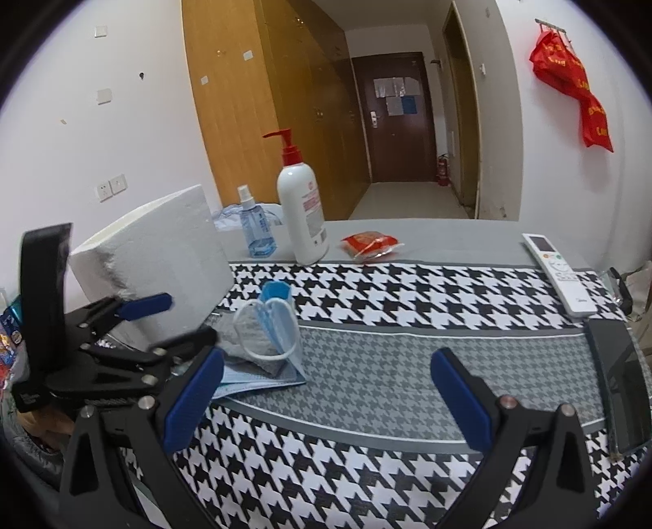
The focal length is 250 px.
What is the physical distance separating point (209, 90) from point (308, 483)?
1.820m

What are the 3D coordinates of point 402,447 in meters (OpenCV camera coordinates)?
(0.054, 0.120, 0.140)

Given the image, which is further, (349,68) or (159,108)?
(349,68)

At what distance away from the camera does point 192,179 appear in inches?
53.01

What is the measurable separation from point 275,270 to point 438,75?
12.184 ft

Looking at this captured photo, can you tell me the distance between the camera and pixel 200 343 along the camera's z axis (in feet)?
0.487

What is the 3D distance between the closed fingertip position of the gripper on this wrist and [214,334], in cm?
8.5

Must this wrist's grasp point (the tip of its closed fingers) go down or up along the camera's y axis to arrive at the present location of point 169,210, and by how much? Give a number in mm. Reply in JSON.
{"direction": "up", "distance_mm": 113}

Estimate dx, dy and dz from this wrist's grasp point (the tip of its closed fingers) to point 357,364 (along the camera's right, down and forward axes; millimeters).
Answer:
(27, 42, 83)

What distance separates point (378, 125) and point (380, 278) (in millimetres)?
3636

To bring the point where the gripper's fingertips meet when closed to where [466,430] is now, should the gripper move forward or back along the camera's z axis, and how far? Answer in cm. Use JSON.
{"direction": "back", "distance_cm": 6.3}

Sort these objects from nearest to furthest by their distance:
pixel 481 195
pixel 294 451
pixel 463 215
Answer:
pixel 294 451
pixel 481 195
pixel 463 215

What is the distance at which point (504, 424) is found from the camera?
0.052m

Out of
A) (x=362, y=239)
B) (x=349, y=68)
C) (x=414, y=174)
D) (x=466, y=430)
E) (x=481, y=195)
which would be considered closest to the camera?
(x=466, y=430)

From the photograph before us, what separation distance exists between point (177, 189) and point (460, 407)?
161.0cm

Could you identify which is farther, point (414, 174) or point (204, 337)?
point (414, 174)

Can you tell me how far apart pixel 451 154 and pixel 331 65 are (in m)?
1.841

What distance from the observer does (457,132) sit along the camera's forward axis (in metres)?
2.126

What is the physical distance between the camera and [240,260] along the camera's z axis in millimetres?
436

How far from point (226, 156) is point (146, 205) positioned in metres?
1.315

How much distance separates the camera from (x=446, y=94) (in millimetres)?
2194

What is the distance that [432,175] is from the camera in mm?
3288

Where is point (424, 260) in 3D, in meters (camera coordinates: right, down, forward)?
(0.136, -0.023, 0.327)

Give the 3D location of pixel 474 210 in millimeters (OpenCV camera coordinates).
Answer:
(1575, -714, 2260)

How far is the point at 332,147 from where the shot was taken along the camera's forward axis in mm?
2032

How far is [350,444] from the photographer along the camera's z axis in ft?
0.492

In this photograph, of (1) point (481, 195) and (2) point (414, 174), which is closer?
(1) point (481, 195)
